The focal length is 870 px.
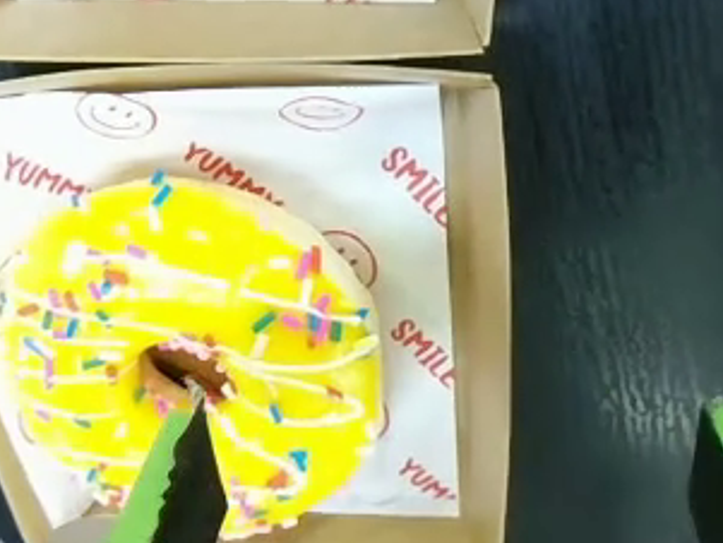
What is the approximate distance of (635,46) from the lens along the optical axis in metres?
0.179

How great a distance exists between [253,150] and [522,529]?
14.0cm

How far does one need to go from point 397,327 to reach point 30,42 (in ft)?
0.332

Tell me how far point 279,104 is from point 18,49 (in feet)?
0.190

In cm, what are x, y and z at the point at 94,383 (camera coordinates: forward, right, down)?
(19.4, -6.1, 2.6)

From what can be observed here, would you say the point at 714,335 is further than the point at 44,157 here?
Yes

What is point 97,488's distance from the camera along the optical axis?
0.690 feet

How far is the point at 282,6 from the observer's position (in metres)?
0.167

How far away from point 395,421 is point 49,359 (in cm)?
8.3

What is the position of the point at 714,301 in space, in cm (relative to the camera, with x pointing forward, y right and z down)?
(20.4, 8.7, 0.9)

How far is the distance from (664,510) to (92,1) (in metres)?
0.201

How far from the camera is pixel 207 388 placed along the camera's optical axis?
0.192 meters

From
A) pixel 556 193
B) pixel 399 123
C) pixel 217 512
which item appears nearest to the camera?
pixel 217 512

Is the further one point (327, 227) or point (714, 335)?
point (714, 335)

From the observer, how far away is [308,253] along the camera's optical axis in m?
0.177

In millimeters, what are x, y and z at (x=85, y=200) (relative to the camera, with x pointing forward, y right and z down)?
(177, -58, -14)

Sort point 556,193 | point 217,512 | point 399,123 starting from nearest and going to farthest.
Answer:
1. point 217,512
2. point 399,123
3. point 556,193

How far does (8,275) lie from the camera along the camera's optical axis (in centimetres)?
18.5

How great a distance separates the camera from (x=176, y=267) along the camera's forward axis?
7.01 inches

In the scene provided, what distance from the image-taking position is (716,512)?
0.114m

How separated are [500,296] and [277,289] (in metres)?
0.048

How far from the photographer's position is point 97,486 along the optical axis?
21.0cm
